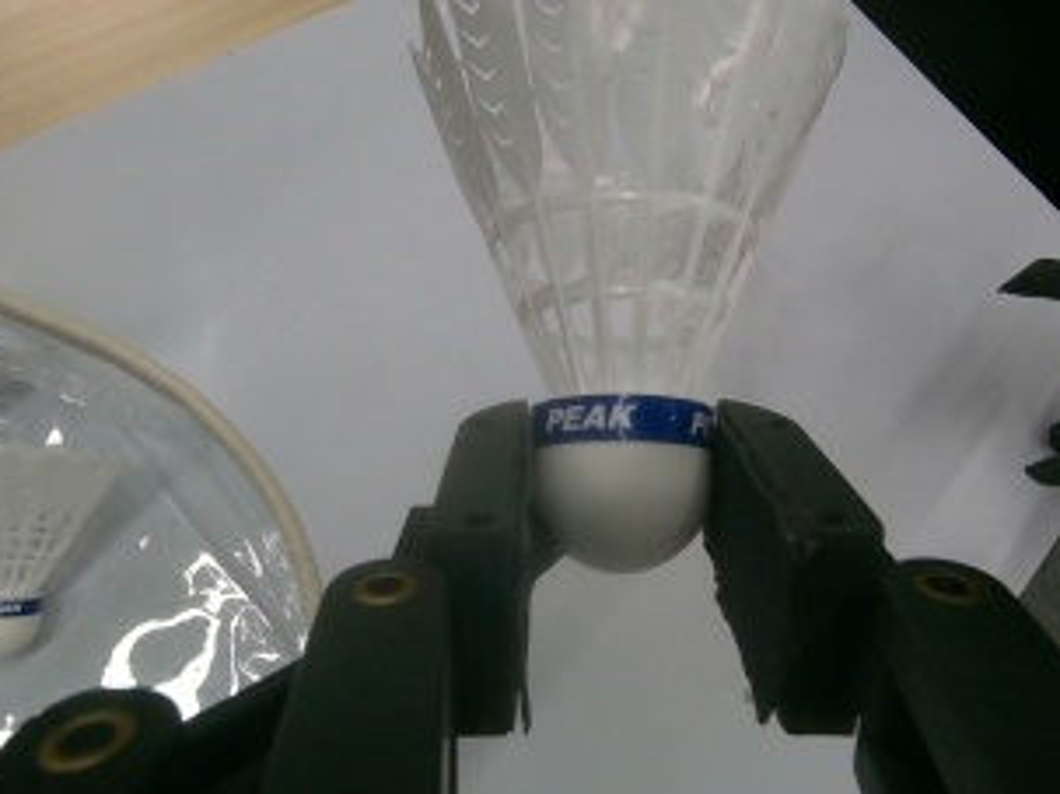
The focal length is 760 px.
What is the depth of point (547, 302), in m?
0.101
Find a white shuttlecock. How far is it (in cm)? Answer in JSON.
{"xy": [22, 491], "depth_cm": 29.0}
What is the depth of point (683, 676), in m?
0.357
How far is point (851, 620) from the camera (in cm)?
7.6
